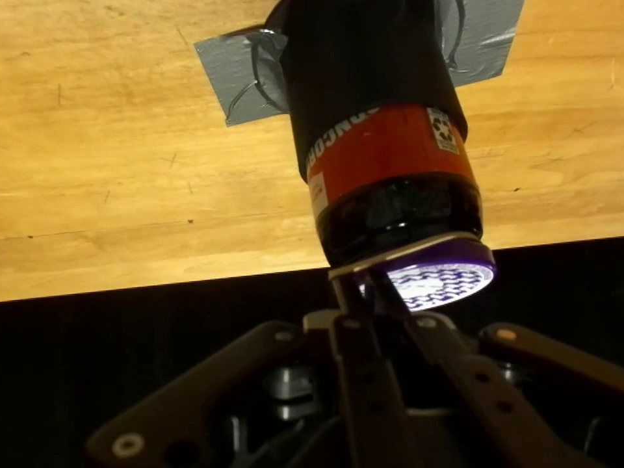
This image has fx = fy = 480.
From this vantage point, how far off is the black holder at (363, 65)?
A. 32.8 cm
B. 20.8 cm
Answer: B.
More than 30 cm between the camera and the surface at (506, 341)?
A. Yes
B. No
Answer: B.
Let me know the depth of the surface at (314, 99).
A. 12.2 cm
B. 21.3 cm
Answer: B.
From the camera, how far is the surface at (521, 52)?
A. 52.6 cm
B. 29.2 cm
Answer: B.
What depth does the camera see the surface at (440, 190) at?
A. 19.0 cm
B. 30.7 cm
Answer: A.
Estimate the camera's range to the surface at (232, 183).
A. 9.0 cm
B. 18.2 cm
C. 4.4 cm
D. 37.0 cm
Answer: D.
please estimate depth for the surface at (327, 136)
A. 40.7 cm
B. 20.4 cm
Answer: B.
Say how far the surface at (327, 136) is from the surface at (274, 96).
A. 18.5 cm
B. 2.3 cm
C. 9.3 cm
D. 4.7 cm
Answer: C.
